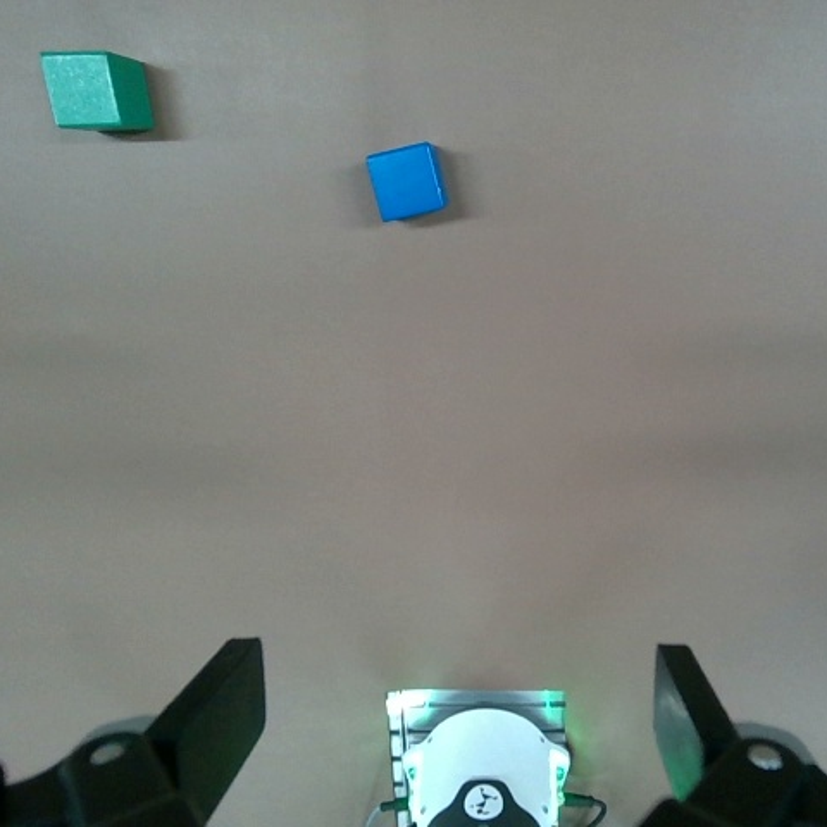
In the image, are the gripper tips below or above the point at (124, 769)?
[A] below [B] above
B

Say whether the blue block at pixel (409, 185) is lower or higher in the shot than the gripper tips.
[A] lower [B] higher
B

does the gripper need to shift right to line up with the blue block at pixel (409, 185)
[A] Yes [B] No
B

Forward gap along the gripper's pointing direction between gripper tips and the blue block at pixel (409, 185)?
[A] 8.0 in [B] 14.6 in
B

